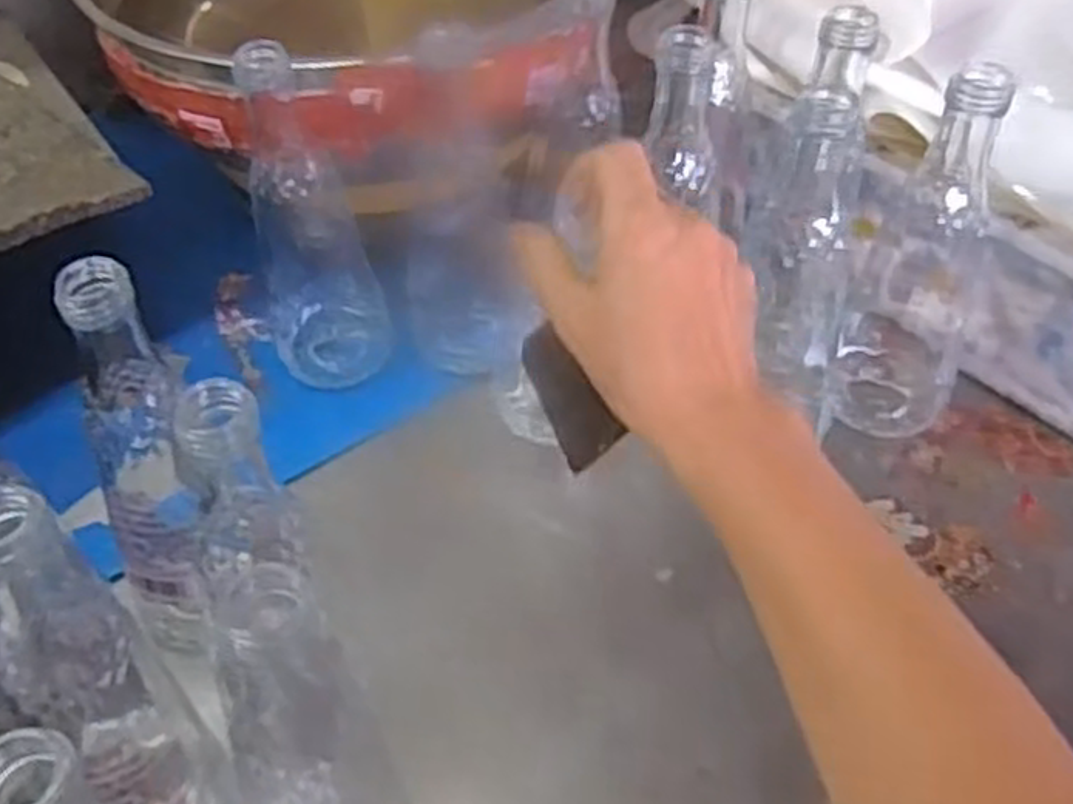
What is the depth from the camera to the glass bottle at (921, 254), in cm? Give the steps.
Edges: (961, 71), (880, 442)
True size across the view ≈ 19.3 cm
Size in pixels = sqrt((961 - 880)^2 + (442 - 71)^2) = 380 px
Focal length ≈ 1100 px
Depth = focal length * true size / size in pixels = 1100 * 19.3 / 380 = 55.9 cm
